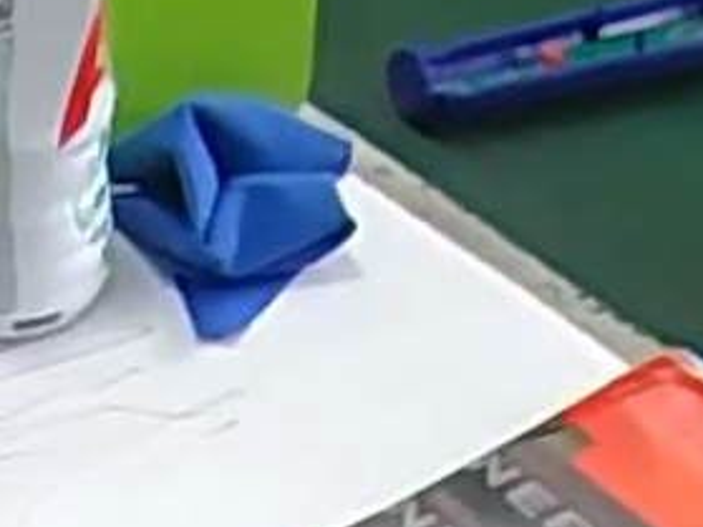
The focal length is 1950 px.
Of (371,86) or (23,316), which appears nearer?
(23,316)

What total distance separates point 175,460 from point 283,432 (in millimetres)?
30

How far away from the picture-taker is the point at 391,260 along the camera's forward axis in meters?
0.58

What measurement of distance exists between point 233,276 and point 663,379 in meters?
0.12

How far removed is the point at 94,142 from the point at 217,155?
0.07 meters

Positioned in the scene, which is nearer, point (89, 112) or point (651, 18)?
point (89, 112)

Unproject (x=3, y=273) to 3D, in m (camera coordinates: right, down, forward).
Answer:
(-0.093, 0.003, 0.514)

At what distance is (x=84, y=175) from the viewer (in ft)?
1.69

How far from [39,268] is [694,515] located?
181 millimetres

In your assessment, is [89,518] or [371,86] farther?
[371,86]

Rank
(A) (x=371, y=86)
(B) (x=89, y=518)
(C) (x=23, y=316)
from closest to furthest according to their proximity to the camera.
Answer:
(B) (x=89, y=518) → (C) (x=23, y=316) → (A) (x=371, y=86)

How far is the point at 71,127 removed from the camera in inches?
19.73

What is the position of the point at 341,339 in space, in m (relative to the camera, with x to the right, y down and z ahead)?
(-0.003, 0.021, 0.544)

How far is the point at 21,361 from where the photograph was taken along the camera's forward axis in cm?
52.7

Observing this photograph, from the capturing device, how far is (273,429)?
50.9 cm

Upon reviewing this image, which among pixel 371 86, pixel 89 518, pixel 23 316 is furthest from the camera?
pixel 371 86

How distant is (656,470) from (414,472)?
0.197 feet

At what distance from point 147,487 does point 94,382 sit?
1.84 inches

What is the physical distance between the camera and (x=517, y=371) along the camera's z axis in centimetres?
52.3

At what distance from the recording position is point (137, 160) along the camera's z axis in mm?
574

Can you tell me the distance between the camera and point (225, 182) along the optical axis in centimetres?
57.0

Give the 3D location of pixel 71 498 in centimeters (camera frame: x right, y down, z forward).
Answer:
(-6.9, 5.8, 48.0)

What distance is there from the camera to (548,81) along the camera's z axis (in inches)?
27.44
